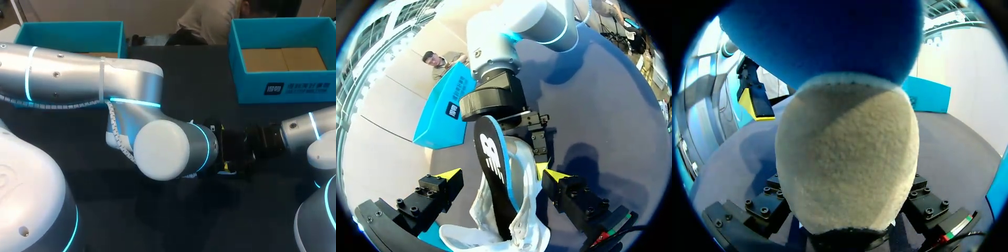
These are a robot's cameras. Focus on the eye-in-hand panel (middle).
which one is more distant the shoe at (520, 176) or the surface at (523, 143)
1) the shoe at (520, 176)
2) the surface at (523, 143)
2
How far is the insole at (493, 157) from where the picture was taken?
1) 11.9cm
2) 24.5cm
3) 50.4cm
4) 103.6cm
1
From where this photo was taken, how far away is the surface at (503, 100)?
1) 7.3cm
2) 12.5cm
2
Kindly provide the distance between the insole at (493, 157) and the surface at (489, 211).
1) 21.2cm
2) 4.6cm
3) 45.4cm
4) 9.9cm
4
